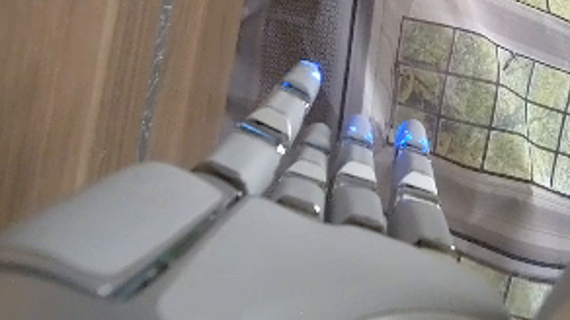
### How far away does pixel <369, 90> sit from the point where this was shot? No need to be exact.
58 centimetres

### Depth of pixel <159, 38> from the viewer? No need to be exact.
36 centimetres

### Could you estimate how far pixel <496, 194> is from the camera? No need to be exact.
53 centimetres

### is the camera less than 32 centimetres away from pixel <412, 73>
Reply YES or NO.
NO

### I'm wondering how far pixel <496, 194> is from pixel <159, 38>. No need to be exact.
43 centimetres

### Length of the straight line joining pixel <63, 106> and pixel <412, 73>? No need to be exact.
41 centimetres

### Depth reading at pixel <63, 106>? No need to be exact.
26 centimetres

